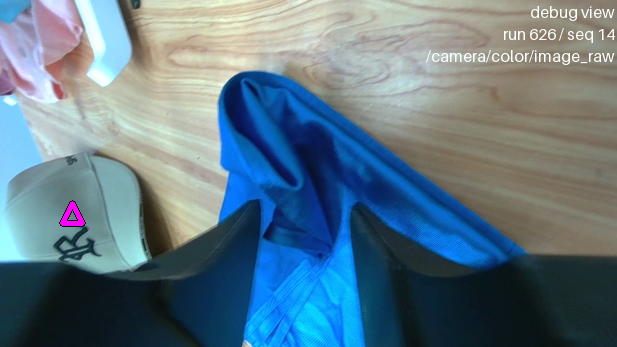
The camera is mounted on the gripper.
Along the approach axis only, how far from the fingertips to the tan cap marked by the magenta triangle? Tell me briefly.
11.2 cm ahead.

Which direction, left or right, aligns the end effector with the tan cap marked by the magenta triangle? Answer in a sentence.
Pretty sure it's left.

